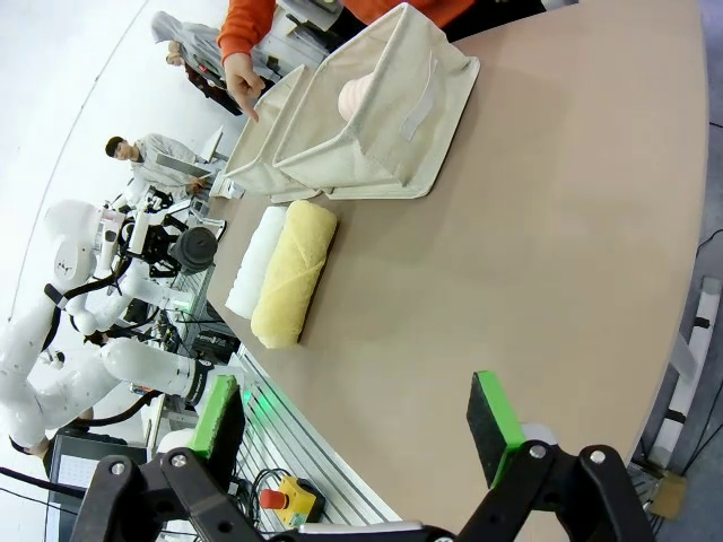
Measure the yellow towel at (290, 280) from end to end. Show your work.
Physical size ≈ 22.1 cm
Edge pixels: (268, 346), (316, 204)
Size in the image = √((316 − 268)² + (346 − 204)²) = 150 px
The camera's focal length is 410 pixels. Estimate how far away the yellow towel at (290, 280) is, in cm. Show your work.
Depth = focal length × physical size ÷ size in the image = 410 × 22.1 ÷ 150 = 60.4 cm
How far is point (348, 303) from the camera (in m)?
0.541
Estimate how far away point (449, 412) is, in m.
0.350
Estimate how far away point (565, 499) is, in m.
0.094
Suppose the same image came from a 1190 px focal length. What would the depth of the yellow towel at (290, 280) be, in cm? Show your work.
Depth = focal length × physical size ÷ size in the image = 1190 × 22.1 ÷ 150 = 175.3 cm
